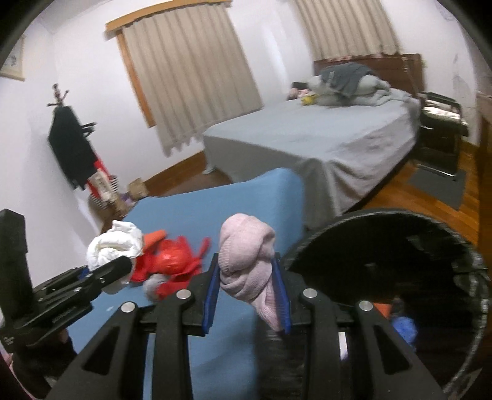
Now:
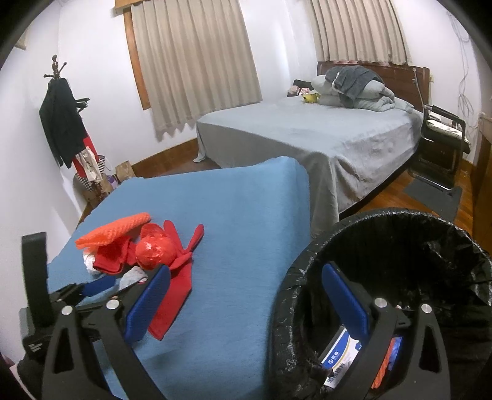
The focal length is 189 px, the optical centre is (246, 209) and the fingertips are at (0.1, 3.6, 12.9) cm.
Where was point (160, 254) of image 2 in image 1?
[175, 262]
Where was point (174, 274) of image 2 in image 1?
[186, 277]
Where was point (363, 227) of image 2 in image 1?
[343, 228]
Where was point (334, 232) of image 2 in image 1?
[313, 235]
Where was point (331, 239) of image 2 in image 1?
[311, 241]
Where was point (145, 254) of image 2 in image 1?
[163, 263]
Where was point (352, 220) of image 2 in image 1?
[332, 223]
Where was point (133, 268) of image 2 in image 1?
[154, 275]
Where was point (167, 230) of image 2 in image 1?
[181, 243]
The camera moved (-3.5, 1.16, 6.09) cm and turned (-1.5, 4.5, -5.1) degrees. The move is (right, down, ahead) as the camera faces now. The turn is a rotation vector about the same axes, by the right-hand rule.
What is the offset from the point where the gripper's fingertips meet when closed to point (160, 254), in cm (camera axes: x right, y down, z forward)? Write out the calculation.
Same point in image 1: (175, 262)
Lens distortion: small
With the camera's turn undone = (175, 262) rotated by (1.5, -4.5, 5.1) degrees = (154, 251)
Shift in x = 154 - 160 = -6 px, too small to triangulate
Depth by eye ≈ 21.0 cm
Right of the camera ≈ -10.6 cm
Down from the camera ≈ 5.6 cm
From the fingertips = (right, down, depth) - fingertips = (-10.6, 5.6, 21.0) - (0.1, 3.6, 12.9) = (-10.7, 2.0, 8.1) cm
Would the fingertips close on that exact spot? no
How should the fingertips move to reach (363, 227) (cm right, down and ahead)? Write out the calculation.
Same point in image 1: (343, 228)
Lens distortion: too large to triangulate
Depth by eye ≈ 22.6 cm
Right of the camera ≈ 16.4 cm
Down from the camera ≈ 2.5 cm
From the fingertips = (right, down, depth) - fingertips = (16.4, 2.5, 22.6) - (0.1, 3.6, 12.9) = (16.3, -1.1, 9.7) cm
Would the fingertips close on that exact spot? no
